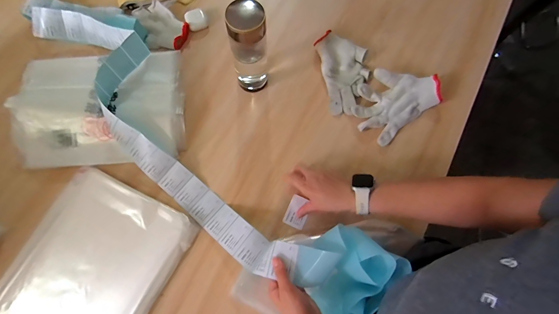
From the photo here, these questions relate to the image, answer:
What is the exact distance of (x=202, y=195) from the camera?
1.752ft

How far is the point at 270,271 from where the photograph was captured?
17.34 inches

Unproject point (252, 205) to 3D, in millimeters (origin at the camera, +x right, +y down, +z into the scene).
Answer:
(-52, 93, 526)

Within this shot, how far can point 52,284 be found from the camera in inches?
18.69

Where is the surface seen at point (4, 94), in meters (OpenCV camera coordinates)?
(-0.588, -0.133, 0.574)

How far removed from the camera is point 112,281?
18.83 inches

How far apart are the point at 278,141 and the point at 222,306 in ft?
1.057

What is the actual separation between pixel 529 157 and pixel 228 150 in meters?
1.457

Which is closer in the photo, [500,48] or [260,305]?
[260,305]

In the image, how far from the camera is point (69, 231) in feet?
1.635

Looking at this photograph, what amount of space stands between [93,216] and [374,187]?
502 mm

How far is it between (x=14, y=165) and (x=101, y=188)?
0.196 m

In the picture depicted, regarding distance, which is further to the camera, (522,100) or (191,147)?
(522,100)

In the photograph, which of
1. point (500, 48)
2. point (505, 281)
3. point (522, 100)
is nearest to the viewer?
point (505, 281)

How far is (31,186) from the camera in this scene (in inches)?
20.63

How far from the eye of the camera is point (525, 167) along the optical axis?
1.292 meters

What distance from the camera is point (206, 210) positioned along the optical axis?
20.69 inches

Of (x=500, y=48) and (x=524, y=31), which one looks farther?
(x=500, y=48)

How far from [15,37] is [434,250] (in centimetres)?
96.9

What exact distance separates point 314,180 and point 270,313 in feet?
0.792

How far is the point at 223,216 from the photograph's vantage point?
1.695 feet

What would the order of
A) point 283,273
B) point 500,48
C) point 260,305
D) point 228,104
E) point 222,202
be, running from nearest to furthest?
point 283,273, point 260,305, point 222,202, point 228,104, point 500,48

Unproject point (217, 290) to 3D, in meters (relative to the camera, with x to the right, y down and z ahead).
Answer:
(-0.112, 0.241, 0.492)
